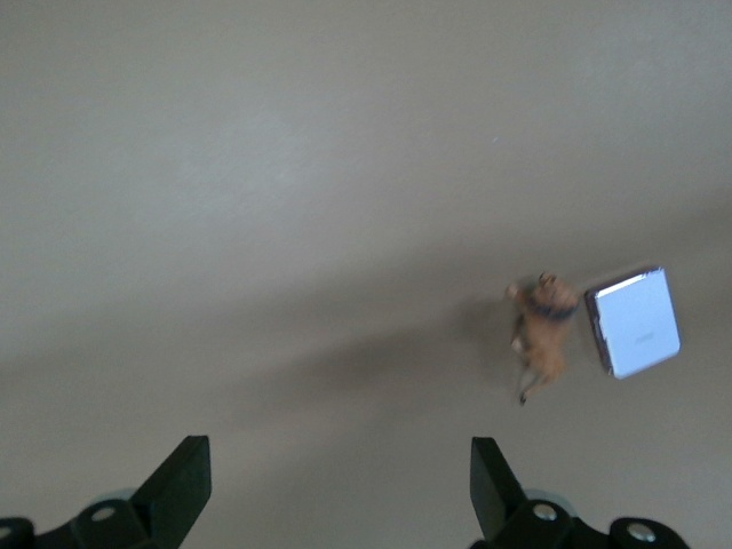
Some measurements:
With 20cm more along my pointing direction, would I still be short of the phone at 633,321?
yes

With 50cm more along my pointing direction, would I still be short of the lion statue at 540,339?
no

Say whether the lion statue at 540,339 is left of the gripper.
no

